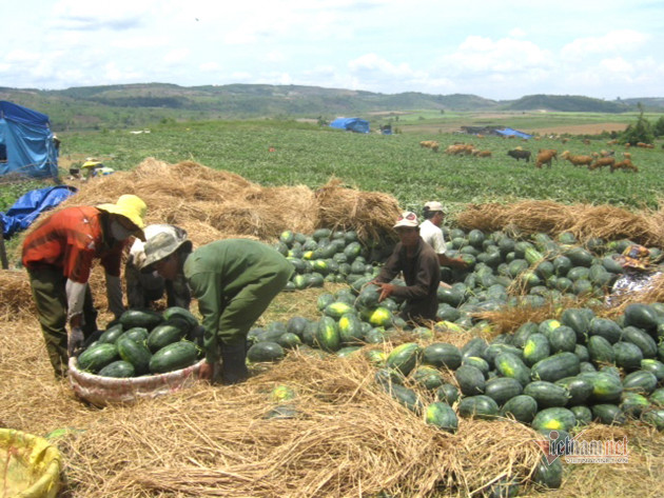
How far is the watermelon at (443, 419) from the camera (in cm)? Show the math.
Edges: (424, 417), (457, 417)
True size ~ 29.5 cm
Size in pixels = 457 - 424 = 33 px
Focal length ~ 510 px
Depth = focal length * true size / size in pixels = 510 * 29.5 / 33 = 455.9 cm
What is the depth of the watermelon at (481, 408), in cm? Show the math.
Edges: (458, 406), (499, 409)
True size ~ 39.7 cm
Size in pixels = sqrt((499 - 458)**2 + (409 - 406)**2) = 41 px
Depth = focal length * true size / size in pixels = 510 * 39.7 / 41 = 493.8 cm
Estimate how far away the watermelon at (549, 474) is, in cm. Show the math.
Edges: (546, 457), (546, 488)
True size ~ 26.2 cm
Size in pixels = 488 - 457 = 31 px
Depth = focal length * true size / size in pixels = 510 * 26.2 / 31 = 431.0 cm
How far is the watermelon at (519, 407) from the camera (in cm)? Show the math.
Edges: (507, 401), (536, 413)
True size ~ 31.0 cm
Size in pixels = sqrt((536 - 507)**2 + (413 - 401)**2) = 31 px
Depth = focal length * true size / size in pixels = 510 * 31.0 / 31 = 510.0 cm
